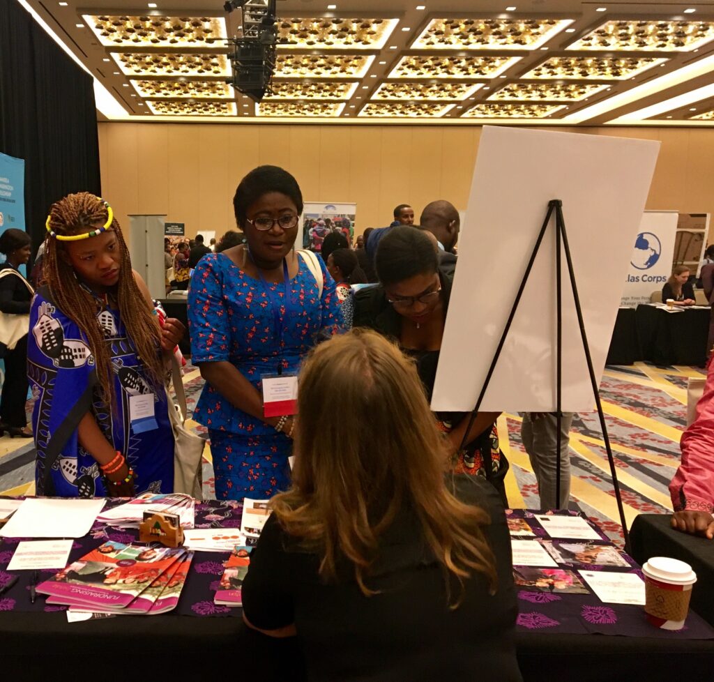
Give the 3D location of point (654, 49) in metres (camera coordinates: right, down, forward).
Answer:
(4.09, -4.00, 8.52)

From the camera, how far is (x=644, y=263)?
27.6ft

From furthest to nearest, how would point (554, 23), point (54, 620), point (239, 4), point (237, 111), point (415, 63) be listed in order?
point (237, 111)
point (415, 63)
point (554, 23)
point (239, 4)
point (54, 620)

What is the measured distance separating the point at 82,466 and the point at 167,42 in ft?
28.1

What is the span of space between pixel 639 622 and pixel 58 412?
1.41 metres

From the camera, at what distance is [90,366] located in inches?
64.5

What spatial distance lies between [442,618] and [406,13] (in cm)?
780

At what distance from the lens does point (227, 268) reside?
65.8 inches

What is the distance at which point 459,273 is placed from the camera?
141 cm

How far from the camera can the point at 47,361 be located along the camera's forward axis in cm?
161

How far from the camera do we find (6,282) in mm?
4297

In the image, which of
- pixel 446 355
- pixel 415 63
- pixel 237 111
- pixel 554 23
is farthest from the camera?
pixel 237 111

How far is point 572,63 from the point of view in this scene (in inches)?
364

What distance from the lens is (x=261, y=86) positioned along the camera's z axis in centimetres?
616

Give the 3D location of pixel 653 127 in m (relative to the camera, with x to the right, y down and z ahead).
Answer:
(6.48, -4.66, 13.55)

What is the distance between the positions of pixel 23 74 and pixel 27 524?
24.7 ft

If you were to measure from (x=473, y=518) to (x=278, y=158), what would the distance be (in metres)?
13.5

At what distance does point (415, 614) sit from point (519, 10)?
7.84 meters

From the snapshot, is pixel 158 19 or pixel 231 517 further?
pixel 158 19

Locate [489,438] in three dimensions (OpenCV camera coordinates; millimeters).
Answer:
(373, 274, 1750)

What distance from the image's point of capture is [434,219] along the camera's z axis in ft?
10.4

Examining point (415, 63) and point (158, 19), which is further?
point (415, 63)

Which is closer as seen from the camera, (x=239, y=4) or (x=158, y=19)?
(x=239, y=4)
